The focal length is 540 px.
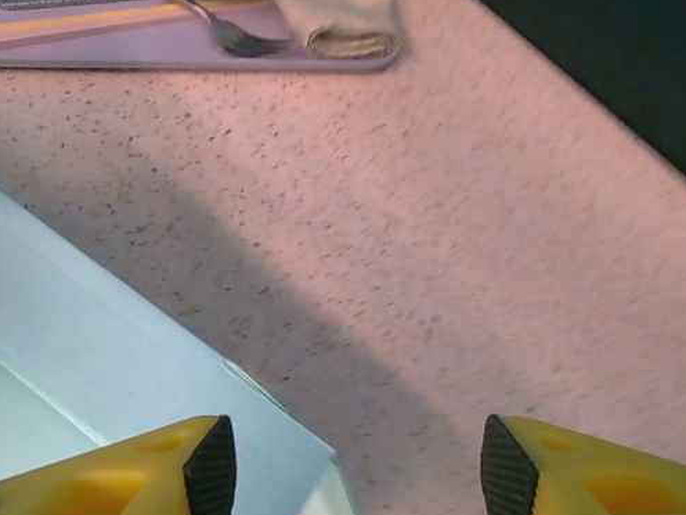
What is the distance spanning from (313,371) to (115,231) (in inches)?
5.08

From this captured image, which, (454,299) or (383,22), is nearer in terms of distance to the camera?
(454,299)

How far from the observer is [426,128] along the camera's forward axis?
1.241 ft

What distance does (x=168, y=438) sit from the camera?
82 mm

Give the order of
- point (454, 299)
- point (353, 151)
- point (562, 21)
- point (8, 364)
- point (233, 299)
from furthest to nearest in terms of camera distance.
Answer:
1. point (562, 21)
2. point (353, 151)
3. point (454, 299)
4. point (233, 299)
5. point (8, 364)

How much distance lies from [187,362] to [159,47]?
25.3 centimetres

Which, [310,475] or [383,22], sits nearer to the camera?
[310,475]

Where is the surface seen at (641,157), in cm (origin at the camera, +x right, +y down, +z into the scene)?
(23.6, -7.9, 42.0)

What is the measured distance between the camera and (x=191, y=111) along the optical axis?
33.7 centimetres

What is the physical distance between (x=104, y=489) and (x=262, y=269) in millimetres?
231

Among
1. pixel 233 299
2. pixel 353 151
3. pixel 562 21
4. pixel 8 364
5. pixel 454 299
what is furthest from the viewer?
pixel 562 21

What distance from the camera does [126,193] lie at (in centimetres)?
30.2

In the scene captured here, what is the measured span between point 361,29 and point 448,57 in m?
0.095

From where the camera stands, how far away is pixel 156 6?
1.177 ft

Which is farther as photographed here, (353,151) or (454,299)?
(353,151)

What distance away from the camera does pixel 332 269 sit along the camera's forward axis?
31.2 cm

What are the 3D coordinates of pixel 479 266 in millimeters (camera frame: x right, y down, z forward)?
(85, 5, 336)

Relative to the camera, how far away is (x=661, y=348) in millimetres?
342

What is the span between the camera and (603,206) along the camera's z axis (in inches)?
15.17

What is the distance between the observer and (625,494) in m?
0.070

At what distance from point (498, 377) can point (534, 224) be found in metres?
0.113

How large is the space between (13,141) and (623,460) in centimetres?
33.0

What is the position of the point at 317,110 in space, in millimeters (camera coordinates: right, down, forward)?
(-17, -99, 362)
